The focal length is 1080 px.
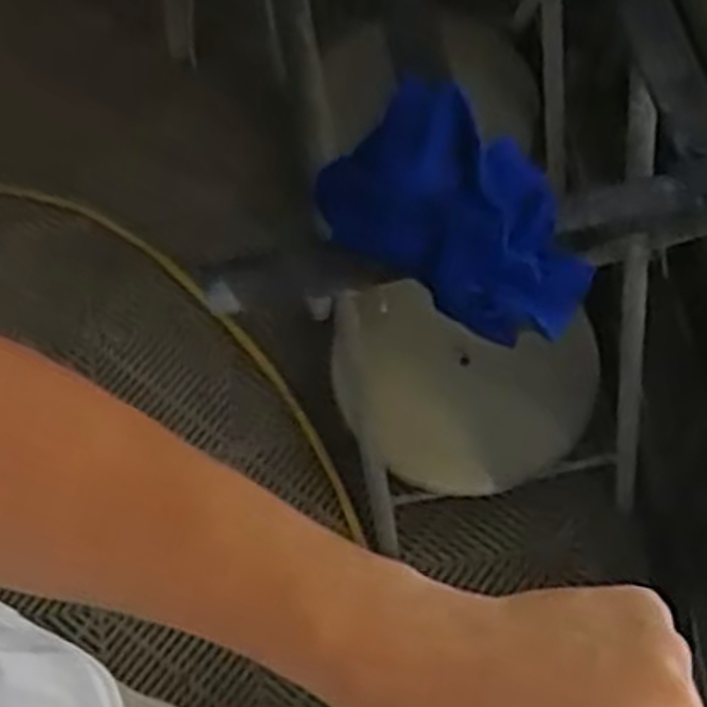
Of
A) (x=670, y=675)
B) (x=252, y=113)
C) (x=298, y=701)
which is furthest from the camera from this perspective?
(x=252, y=113)

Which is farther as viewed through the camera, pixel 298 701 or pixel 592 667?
pixel 298 701

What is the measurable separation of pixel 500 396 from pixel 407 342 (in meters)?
0.142

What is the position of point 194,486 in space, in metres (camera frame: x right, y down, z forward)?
(-0.055, 0.046, 0.371)

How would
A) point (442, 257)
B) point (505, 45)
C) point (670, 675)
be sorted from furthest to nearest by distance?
point (505, 45), point (442, 257), point (670, 675)

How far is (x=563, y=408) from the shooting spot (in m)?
1.372

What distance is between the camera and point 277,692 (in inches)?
51.10

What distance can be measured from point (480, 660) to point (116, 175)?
1.986 meters

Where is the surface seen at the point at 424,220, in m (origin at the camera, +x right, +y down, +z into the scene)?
(0.041, -0.077, 0.635)

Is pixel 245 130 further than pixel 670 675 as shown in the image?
Yes

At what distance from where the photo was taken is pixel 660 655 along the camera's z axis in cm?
30.9

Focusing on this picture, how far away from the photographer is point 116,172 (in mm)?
2184

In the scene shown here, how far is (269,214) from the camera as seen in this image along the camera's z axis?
2014mm

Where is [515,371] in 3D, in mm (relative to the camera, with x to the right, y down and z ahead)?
(208, 23, 1383)

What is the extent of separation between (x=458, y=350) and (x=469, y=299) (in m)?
0.753

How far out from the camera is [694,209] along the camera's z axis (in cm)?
69.1

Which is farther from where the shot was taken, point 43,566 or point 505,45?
point 505,45

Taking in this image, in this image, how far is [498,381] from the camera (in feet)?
4.591

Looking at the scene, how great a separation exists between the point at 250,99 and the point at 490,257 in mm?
1378

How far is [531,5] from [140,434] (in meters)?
1.334

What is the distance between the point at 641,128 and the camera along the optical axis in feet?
3.279

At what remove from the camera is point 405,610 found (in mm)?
337
